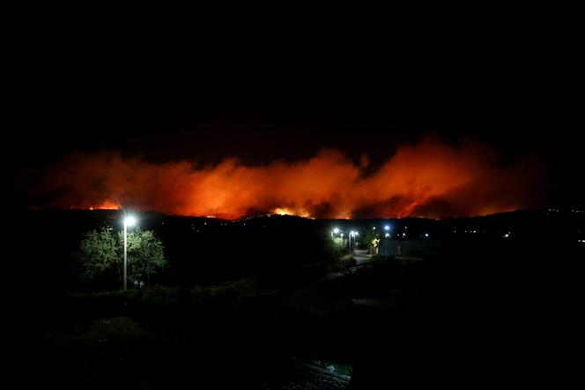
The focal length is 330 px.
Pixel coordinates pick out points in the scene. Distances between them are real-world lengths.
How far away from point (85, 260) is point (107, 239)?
186 cm

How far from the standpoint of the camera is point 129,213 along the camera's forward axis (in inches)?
781

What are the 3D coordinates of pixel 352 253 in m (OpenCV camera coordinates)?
(11.34, 11.01, 62.31)

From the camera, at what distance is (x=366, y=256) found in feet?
187

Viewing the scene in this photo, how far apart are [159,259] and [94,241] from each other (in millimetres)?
4651

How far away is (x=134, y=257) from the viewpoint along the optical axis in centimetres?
2439

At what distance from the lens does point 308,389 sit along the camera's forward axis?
6965mm

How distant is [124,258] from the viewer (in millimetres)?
18969

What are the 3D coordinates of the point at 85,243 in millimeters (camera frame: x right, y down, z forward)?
(-13733, 3178, 21953)

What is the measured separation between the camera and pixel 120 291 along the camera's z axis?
1723 centimetres

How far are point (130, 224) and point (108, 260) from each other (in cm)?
540

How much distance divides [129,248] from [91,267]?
2.63m

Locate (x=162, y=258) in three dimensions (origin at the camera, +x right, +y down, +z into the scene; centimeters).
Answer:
(-989, 486, 2523)

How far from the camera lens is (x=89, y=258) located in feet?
72.0

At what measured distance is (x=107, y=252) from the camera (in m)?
22.6

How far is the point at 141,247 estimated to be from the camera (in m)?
24.5

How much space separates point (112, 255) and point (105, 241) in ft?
3.62
